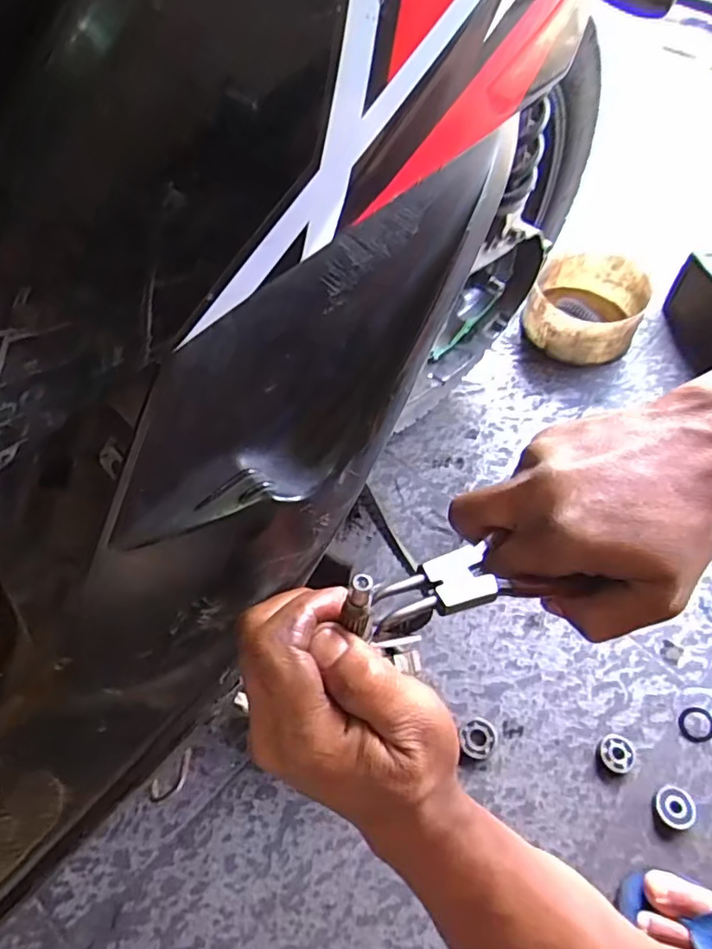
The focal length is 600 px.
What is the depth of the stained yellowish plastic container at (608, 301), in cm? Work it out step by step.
Opposite edges: (523, 309), (646, 308)
Physical size ≈ 19.4 cm
Size in pixels = sqrt((646 - 523)^2 + (309 - 308)^2) = 123 px
Depth = focal length * physical size / size in pixels = 600 * 19.4 / 123 = 94.6 cm
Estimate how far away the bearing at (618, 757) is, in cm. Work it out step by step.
Opposite edges: (616, 734), (616, 775)
Physical size ≈ 4.2 cm
Size in pixels = 775 - 734 = 41 px
Depth = focal length * physical size / size in pixels = 600 * 4.2 / 41 = 61.5 cm
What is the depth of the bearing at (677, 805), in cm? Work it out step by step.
Opposite edges: (674, 786), (674, 831)
Physical size ≈ 4.5 cm
Size in pixels = 831 - 786 = 45 px
Depth = focal length * physical size / size in pixels = 600 * 4.5 / 45 = 60.0 cm
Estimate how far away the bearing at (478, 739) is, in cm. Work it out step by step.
Opposite edges: (478, 717), (478, 762)
Physical size ≈ 4.7 cm
Size in pixels = 762 - 717 = 45 px
Depth = focal length * physical size / size in pixels = 600 * 4.7 / 45 = 62.7 cm
